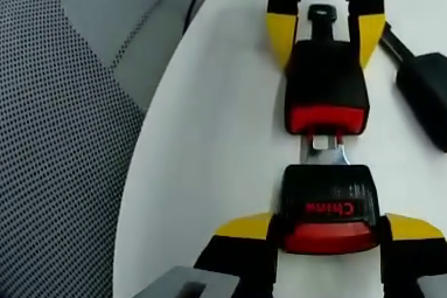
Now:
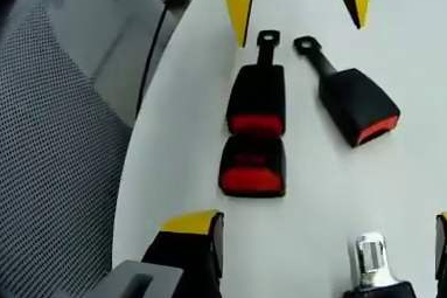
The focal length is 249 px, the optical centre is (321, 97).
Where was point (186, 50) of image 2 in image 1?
[217, 22]
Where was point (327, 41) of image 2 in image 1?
[392, 21]
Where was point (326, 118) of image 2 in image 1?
[406, 113]
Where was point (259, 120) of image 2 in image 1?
[332, 114]
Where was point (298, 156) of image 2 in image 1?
[375, 162]
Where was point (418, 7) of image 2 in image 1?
out of view
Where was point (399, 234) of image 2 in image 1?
out of view
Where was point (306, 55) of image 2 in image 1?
hidden
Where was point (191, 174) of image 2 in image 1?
[223, 186]
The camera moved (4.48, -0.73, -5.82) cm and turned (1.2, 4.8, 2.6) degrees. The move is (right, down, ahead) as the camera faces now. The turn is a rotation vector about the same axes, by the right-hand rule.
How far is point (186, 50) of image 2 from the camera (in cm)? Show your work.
Same point in image 1: (217, 22)
Lens distortion: too large to triangulate
Depth by eye ≈ 28.9 cm
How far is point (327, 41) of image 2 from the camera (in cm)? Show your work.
Same point in image 1: (392, 21)
Lens distortion: too large to triangulate
Depth by eye ≈ 32.0 cm
